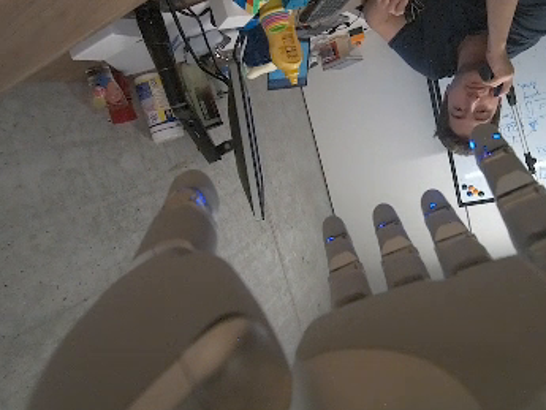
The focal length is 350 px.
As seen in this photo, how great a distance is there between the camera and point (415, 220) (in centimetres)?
227.6

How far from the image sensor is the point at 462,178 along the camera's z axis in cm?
184.8

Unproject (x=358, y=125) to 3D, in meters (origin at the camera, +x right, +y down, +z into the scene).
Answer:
(0.584, -0.490, 2.282)

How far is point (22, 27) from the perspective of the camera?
0.600 m

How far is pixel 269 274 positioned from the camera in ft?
5.872

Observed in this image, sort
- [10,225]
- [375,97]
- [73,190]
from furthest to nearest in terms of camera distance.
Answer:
[375,97] → [73,190] → [10,225]

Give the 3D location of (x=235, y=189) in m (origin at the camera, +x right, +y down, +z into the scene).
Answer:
(-0.166, -0.071, 1.687)

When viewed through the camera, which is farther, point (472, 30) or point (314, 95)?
point (314, 95)

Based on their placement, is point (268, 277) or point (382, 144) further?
point (382, 144)

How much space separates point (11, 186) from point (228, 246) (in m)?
0.790

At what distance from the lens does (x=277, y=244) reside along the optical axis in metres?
1.891

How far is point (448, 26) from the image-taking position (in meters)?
1.065

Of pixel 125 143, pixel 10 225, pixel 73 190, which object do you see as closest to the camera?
pixel 10 225

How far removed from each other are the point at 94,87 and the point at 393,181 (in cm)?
178.7

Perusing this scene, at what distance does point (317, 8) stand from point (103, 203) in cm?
85.0

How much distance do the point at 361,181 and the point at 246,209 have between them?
3.313 ft

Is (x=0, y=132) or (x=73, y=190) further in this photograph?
(x=73, y=190)

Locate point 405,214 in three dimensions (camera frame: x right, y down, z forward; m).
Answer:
(0.918, 0.059, 2.300)

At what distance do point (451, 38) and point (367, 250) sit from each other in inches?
65.33

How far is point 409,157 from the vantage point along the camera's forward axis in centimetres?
217.2

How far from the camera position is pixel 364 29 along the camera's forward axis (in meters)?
2.071

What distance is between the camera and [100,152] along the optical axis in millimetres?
1196

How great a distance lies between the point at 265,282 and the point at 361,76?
1.334 metres
